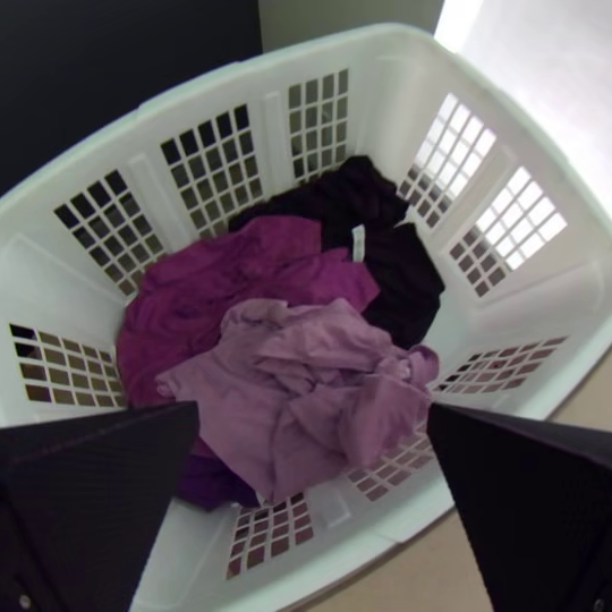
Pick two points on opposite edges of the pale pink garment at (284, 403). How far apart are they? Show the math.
Actual span ≈ 20.9 cm
Opposite edges: (223, 460), (370, 325)
Span in pixels = sqrt((370 - 223)^2 + (460 - 325)^2) = 200 px
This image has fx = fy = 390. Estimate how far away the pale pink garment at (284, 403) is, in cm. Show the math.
Depth = focal length * actual span / span in pixels = 390 * 20.9 / 200 = 40.8 cm
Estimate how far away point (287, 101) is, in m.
0.38
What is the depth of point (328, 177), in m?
0.51
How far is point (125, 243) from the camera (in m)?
0.42
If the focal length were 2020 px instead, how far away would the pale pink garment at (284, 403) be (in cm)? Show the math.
Depth = focal length * actual span / span in pixels = 2020 * 20.9 / 200 = 211.1 cm
